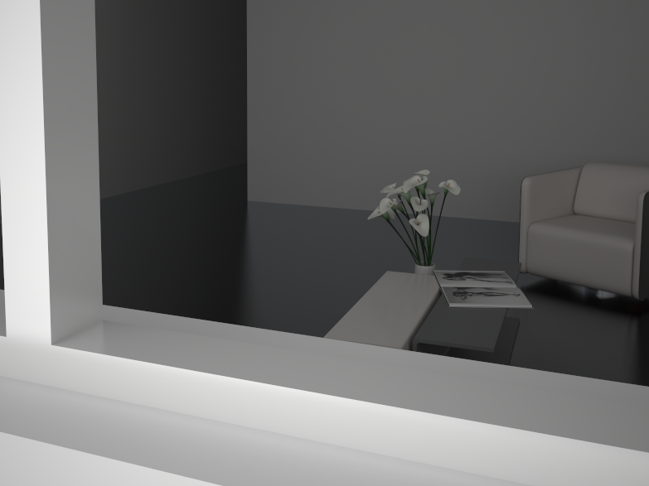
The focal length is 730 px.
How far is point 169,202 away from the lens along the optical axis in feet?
23.7

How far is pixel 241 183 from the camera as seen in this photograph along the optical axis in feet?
27.6

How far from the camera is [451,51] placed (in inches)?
247

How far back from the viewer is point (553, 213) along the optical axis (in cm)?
472

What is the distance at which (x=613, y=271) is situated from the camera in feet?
13.7

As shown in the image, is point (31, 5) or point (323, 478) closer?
point (323, 478)

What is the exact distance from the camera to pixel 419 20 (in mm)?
6307

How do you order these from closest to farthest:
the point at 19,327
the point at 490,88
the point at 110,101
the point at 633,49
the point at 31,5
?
the point at 31,5
the point at 19,327
the point at 633,49
the point at 490,88
the point at 110,101

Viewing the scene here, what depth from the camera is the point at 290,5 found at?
6.71m

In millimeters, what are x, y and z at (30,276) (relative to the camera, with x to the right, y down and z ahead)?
(-406, 45, 1021)

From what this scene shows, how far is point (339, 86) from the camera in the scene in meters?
6.72

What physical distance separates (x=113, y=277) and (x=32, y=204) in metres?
3.79

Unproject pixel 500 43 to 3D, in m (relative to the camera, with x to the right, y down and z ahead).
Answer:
(1.51, -1.71, 6.11)

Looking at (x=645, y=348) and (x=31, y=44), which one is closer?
(x=31, y=44)

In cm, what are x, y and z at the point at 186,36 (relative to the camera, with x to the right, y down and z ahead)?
(-164, -245, 847)

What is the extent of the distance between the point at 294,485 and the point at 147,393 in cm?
27

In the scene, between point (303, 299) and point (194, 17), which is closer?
point (303, 299)

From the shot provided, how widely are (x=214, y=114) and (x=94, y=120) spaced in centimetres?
842

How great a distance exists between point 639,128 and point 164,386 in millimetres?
5731

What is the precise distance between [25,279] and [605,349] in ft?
10.2

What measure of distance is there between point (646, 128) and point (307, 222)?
9.50ft

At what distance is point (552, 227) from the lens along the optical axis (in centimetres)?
442

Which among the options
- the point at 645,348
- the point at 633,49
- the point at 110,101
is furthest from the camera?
the point at 110,101
